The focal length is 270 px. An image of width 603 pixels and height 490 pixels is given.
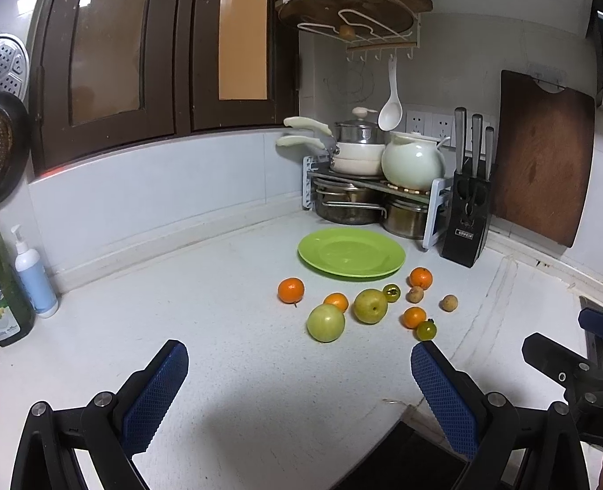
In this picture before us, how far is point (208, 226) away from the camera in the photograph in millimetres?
637

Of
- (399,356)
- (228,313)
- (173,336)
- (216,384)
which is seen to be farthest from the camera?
(228,313)

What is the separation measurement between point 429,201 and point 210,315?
47.7 centimetres

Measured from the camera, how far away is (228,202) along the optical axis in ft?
2.206

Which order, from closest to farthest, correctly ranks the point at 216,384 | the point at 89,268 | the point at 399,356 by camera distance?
the point at 216,384
the point at 399,356
the point at 89,268

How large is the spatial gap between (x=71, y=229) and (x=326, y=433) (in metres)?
0.586

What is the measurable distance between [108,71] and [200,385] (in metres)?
0.670

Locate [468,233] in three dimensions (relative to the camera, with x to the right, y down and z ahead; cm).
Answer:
(36.0, -3.0, 50.6)

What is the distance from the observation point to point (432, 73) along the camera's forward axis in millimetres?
585

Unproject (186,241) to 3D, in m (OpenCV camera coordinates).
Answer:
(-0.274, -0.011, 0.605)

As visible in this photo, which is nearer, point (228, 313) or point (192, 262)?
point (228, 313)

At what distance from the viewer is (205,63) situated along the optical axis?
0.549 metres

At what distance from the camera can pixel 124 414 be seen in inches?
2.15

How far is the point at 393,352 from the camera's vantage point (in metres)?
0.318

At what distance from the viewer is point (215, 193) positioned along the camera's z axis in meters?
0.639

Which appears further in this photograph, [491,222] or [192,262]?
[491,222]

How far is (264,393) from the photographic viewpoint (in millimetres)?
265

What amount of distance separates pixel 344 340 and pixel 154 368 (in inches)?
11.77

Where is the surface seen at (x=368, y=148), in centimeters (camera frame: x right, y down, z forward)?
(17.2, -25.2, 65.8)

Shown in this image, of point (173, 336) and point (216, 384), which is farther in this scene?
point (173, 336)

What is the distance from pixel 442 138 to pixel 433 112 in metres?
0.079

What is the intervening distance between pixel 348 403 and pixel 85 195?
592 mm

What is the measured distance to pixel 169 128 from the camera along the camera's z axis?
1.829ft
